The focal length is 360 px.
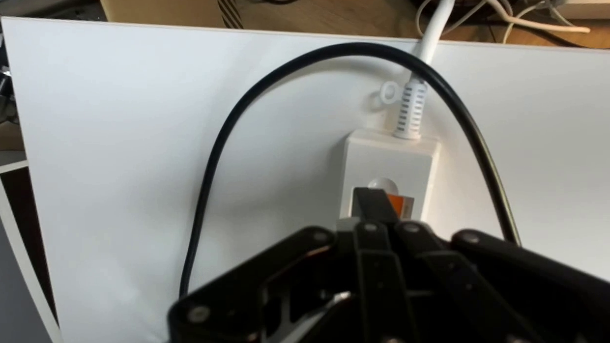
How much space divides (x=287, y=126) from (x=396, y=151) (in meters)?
0.083

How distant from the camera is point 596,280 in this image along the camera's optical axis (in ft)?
0.328

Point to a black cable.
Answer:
[358, 49]

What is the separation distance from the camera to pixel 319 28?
91.3 cm

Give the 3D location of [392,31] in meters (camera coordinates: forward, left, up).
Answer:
(0.853, -0.207, 0.332)

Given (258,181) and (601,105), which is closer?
(601,105)

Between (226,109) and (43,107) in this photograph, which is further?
(43,107)

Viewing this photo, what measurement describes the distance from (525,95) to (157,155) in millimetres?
260

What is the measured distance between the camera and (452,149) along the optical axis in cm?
21.0

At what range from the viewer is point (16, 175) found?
2.437 ft

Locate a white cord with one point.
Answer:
(436, 27)

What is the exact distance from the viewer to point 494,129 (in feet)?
0.654

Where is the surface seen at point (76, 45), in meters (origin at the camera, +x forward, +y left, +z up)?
(0.293, 0.185, 0.102)

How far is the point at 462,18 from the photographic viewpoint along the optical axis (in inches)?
30.69

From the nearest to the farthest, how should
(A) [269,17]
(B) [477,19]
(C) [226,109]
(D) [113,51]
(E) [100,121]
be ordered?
(C) [226,109], (D) [113,51], (E) [100,121], (B) [477,19], (A) [269,17]

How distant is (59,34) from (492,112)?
0.329 m

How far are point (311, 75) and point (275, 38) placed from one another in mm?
34

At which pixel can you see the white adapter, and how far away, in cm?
[390, 157], 19.2 cm

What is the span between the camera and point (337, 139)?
233mm

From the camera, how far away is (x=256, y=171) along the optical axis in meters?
0.264
